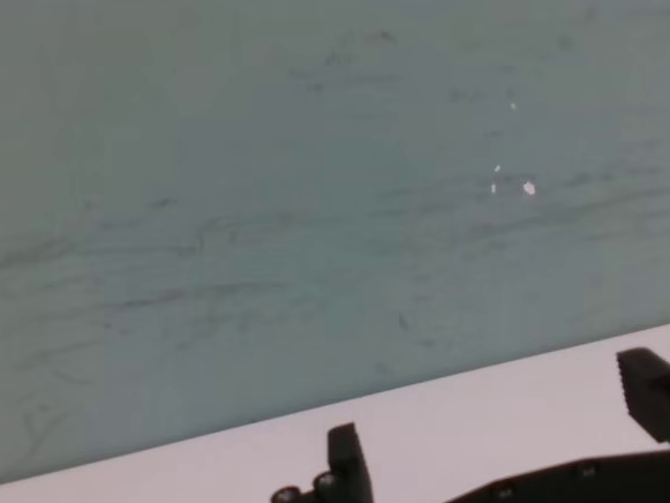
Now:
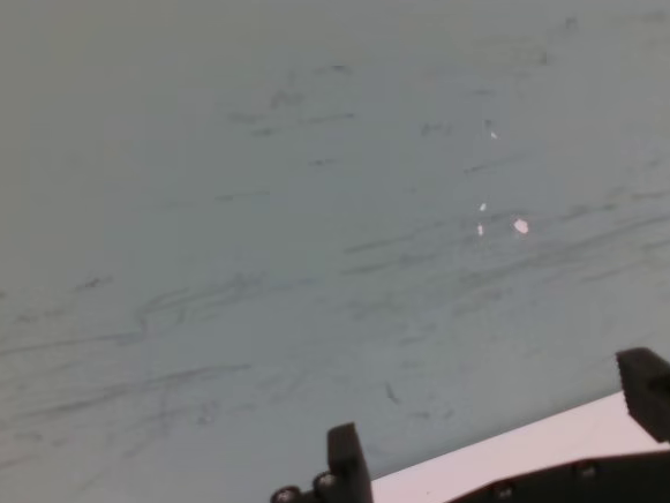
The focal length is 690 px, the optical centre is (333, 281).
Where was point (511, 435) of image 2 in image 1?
[502, 368]
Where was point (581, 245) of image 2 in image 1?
[581, 210]
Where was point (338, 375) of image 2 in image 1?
[358, 302]
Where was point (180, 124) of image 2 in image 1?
[245, 73]
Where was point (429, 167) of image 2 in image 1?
[454, 130]
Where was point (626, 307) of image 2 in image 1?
[616, 269]
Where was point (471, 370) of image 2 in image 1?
[473, 310]
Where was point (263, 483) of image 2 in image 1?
[287, 386]
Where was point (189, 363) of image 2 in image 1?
[235, 278]
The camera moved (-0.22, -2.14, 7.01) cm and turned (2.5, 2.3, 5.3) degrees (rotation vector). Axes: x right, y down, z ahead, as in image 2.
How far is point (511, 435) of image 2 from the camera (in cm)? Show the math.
Same point in image 1: (502, 368)
Lens distortion: small
With the camera's turn undone = (502, 368) rotated by (-2.5, -2.3, -5.3) degrees = (483, 383)
Disparity in y = 383 − 435 = -52 px
Pixels from centre = 383 − 281 = 102 px
Depth = (focal length × move down − pixels from centre × move ahead) ÷ disparity = (690 × (-2.14) − 102 × 7.01) ÷ (-52) = (-1476.6 − 715.02) ÷ (-52) = -2191.62 ÷ (-52) = 42.1 cm
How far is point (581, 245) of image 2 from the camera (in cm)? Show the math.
Same point in image 1: (581, 210)
Lens distortion: small
With the camera's turn undone = (581, 210) rotated by (-2.5, -2.3, -5.3) degrees = (543, 220)
Disparity in x = 543 − 581 = -38 px
Pixels from centre = 543 − 333 = 210 px
Depth = (focal length × move right − pixels from centre × move ahead) ÷ disparity = (690 × (-0.22) − 210 × 7.01) ÷ (-38) = (-151.8 − 1472.1) ÷ (-38) = -1623.9 ÷ (-38) = 42.7 cm
